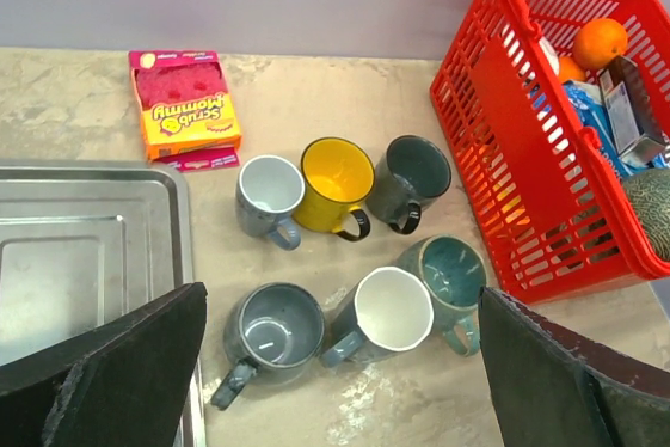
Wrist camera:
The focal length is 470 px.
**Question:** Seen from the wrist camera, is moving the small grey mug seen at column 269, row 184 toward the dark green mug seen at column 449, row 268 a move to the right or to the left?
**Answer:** right

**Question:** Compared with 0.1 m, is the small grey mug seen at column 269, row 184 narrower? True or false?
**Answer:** true

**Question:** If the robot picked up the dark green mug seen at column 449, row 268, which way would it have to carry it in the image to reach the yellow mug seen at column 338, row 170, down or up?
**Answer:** up

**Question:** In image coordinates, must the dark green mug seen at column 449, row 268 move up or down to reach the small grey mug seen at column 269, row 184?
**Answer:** up

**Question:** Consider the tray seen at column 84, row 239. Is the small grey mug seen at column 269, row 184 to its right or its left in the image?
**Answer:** right

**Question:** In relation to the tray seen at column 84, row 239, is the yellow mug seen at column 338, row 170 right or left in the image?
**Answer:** right

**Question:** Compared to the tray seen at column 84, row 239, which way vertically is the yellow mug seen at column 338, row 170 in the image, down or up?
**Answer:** up

